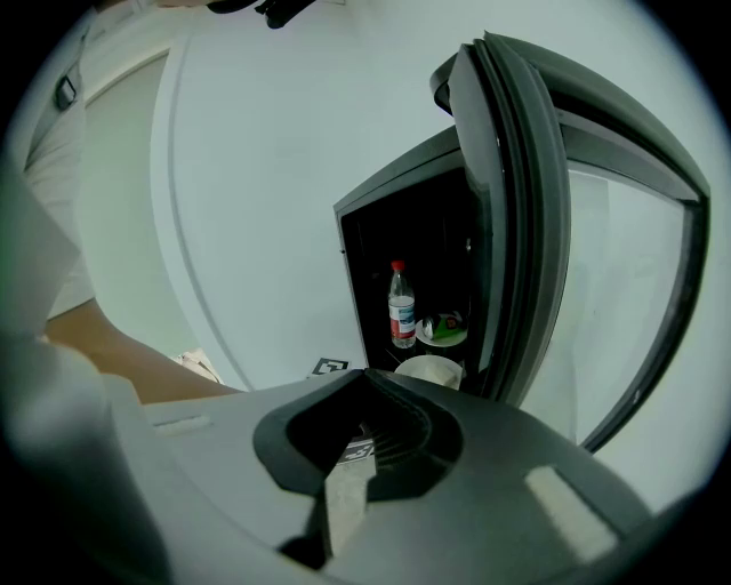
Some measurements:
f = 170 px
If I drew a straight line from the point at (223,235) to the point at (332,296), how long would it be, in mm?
around 506 mm

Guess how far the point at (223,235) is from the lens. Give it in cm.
around 53 cm

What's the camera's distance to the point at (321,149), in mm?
around 571 mm

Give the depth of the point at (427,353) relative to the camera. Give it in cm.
around 44 cm

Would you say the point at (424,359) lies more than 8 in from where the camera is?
yes

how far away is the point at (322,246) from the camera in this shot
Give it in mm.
around 677 mm

